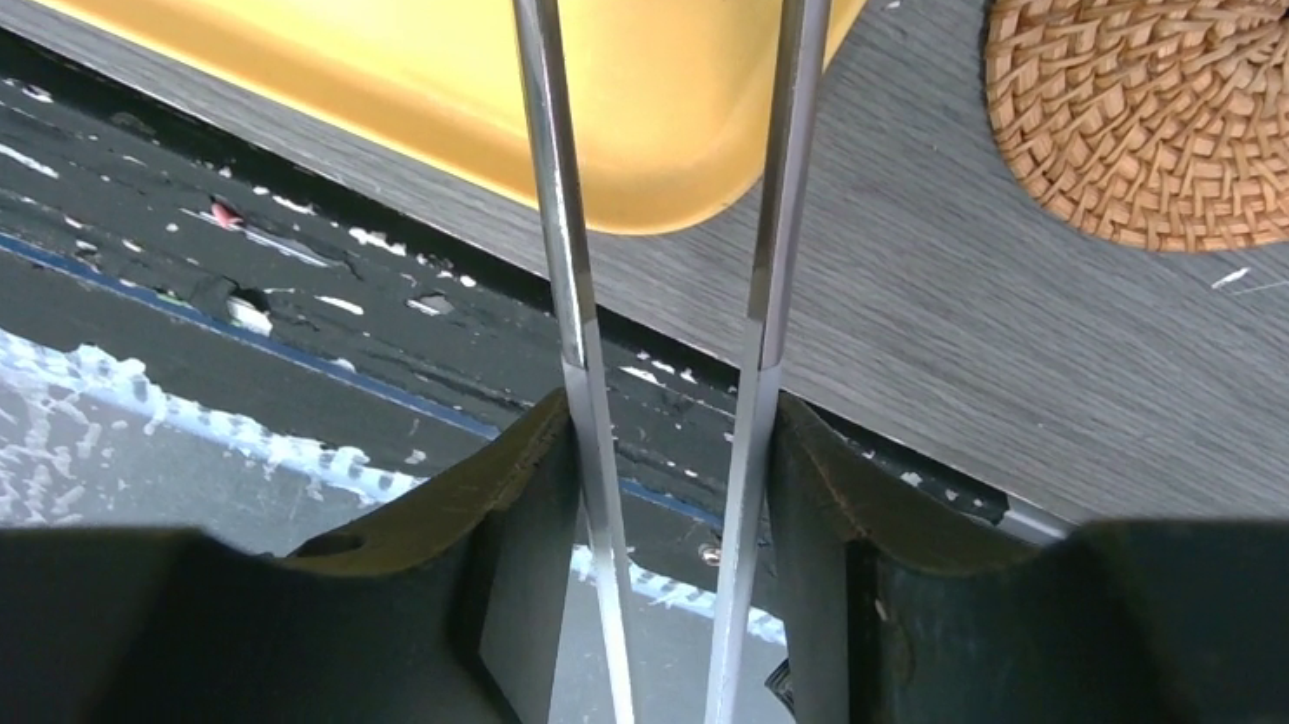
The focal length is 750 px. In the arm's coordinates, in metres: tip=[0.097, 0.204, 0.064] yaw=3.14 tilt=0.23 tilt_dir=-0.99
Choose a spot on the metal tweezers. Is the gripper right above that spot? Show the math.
Metal tweezers: pixel (579, 372)
Going straight down, the gripper lands at: (701, 245)
Offset right in the picture ≈ -0.014 m
Offset up in the picture ≈ 0.019 m (as if seen from straight overhead; perspective puts the point's pixel below the landing spot)
Picture right, in the arm's axes = (cos(yaw), sin(yaw)) = (cos(3.14), sin(3.14)) = (-1.000, 0.002)
Picture up, in the arm's axes = (-sin(yaw), cos(yaw)) = (-0.002, -1.000)
Move = offset right × picture right + offset up × picture up = -0.014 × (-1.000, 0.002) + 0.019 × (-0.002, -1.000) = (0.014, -0.019) m
Goal = tip + move = (0.097, 0.204) + (0.014, -0.019) = (0.111, 0.185) m
Length of the move = √(0.014² + (-0.019)²) = 0.024 m
Lined up (within 0.02 m)? 0.024 ≥ 0.02, so no
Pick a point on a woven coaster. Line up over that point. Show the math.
Woven coaster: pixel (1208, 56)
Going straight down, the gripper lands at: (701, 245)
Offset right in the picture ≈ 0.098 m
Offset up in the picture ≈ 0.056 m
Picture right, in the arm's axes = (cos(yaw), sin(yaw)) = (cos(3.14), sin(3.14)) = (-1.000, 0.002)
Picture up, in the arm's axes = (-sin(yaw), cos(yaw)) = (-0.002, -1.000)
Move = offset right × picture right + offset up × picture up = 0.098 × (-1.000, 0.002) + 0.056 × (-0.002, -1.000) = (-0.098, -0.056) m
Goal = tip + move = (0.097, 0.204) + (-0.098, -0.056) = (-0.001, 0.148) m
Length of the move = √((-0.098)² + (-0.056)²) = 0.113 m
Already lined up (within 0.02 m)? 0.113 ≥ 0.02, so no
